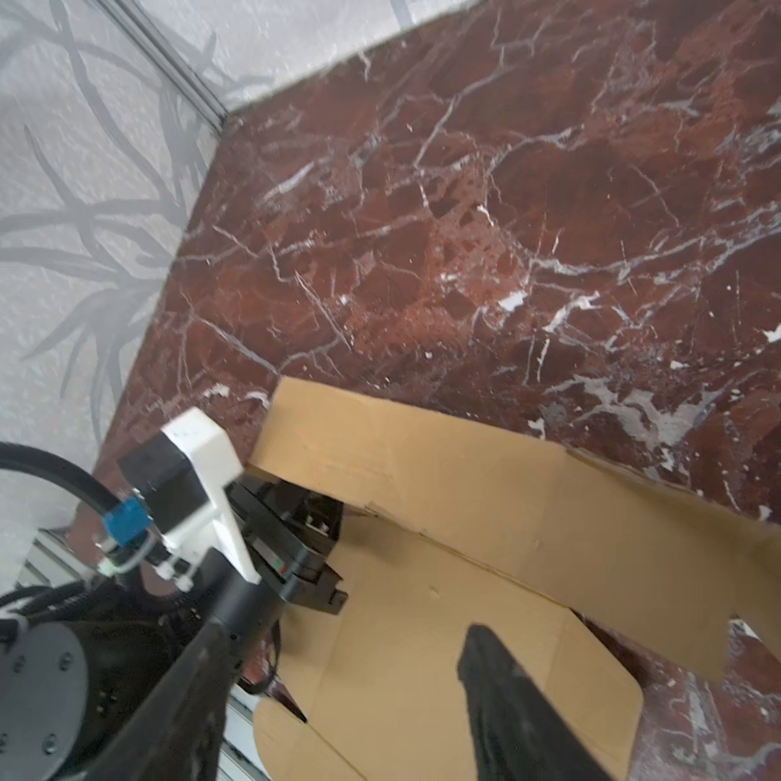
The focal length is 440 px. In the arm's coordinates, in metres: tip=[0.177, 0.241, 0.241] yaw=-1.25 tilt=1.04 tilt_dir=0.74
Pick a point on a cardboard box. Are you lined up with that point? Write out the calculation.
Cardboard box: at (513, 527)
Where the gripper would land if lowered straight down: (561, 630)
Gap right in the picture ≈ 0.021 m, ignoring height (the point only appears left of the landing spot because of the viewpoint)
Gap up in the picture ≈ 0.031 m
Picture right, in the arm's axes = (cos(yaw), sin(yaw)) = (cos(-1.25), sin(-1.25)) = (0.315, -0.949)
Picture up, in the arm's axes = (-sin(yaw), cos(yaw)) = (0.949, 0.315)
Move = gap right × picture right + gap up × picture up = 0.021 × (0.315, -0.949) + 0.031 × (0.949, 0.315) = (0.036, -0.010) m
New position = tip + move = (0.177, 0.241) + (0.036, -0.010) = (0.213, 0.231) m
Distance to move = √(0.036² + (-0.010)²) = 0.037 m
Lined up (within 0.02 m)? 0.037 ≥ 0.02, so no
